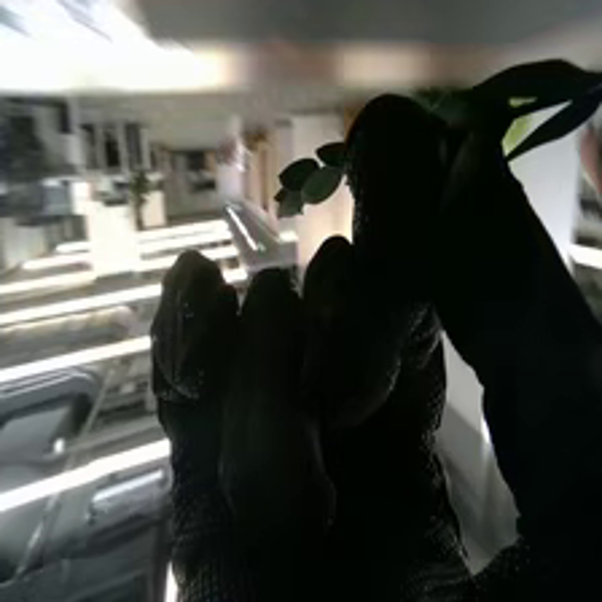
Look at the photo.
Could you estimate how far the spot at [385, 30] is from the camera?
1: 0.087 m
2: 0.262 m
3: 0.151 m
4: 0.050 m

2: 0.262 m

